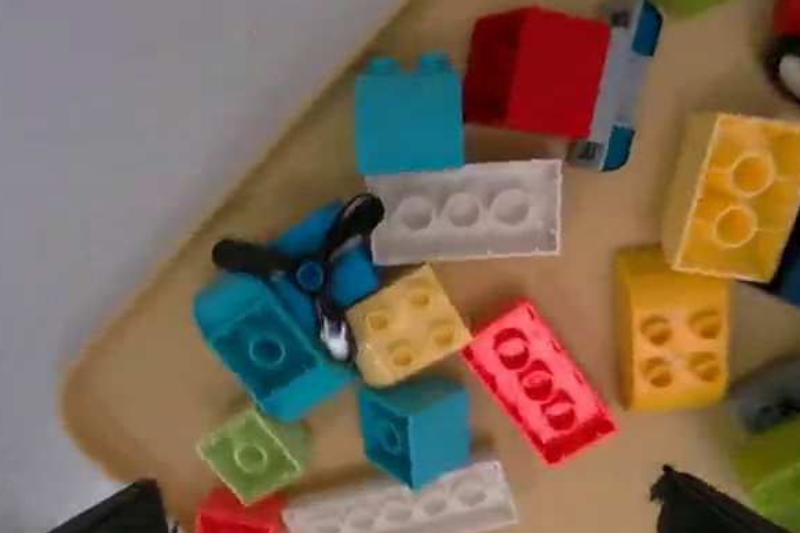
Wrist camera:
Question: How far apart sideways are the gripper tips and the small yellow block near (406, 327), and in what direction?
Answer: left by 0.2cm

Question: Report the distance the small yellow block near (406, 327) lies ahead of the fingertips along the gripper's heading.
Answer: about 10.0cm

